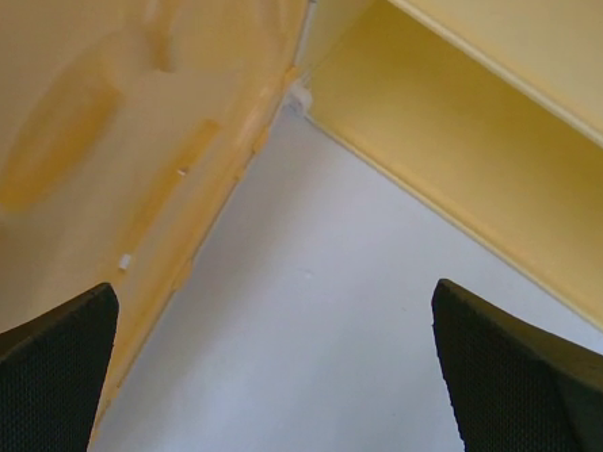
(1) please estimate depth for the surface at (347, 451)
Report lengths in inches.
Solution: Around 14.7 inches
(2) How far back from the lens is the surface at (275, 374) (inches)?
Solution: Around 15.1 inches
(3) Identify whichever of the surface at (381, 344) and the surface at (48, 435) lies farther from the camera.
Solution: The surface at (381, 344)
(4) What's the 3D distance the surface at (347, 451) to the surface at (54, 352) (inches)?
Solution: Around 12.2 inches
